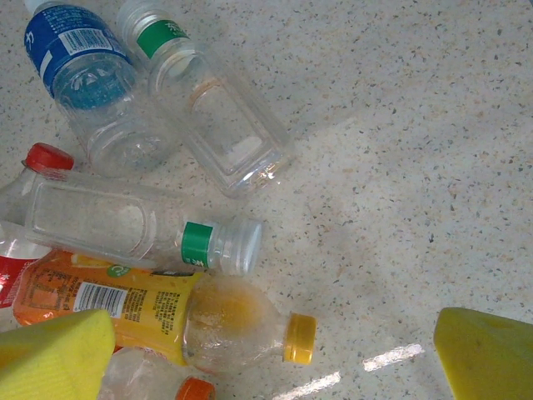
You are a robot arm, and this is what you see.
Question: From the camera's view, to catch the blue-labelled bottle @ x=86, y=71 before it topples sideways into the yellow-labelled juice bottle @ x=215, y=324, put the support on its left or right side?
Answer: Right.

Question: In an unmirrored copy of the camera image, which side of the yellow cap @ x=298, y=337 would the blue-labelled bottle @ x=86, y=71 appear on: right or left?
Answer: Left.

Question: For a vector drawn from the yellow cap @ x=298, y=337 to the yellow-labelled juice bottle @ x=215, y=324 in image coordinates, does its horizontal component point left or right?
Answer: Left.

Question: If you slide a card upward over the picture from the bottom, which of the yellow cap @ x=298, y=337 or the blue-labelled bottle @ x=86, y=71 disappears later?
Answer: The blue-labelled bottle.

Question: Rejecting the object shown lower in the frame, which of the yellow-labelled juice bottle @ x=215, y=324 or the blue-labelled bottle @ x=86, y=71 would be chosen?
Answer: The blue-labelled bottle.

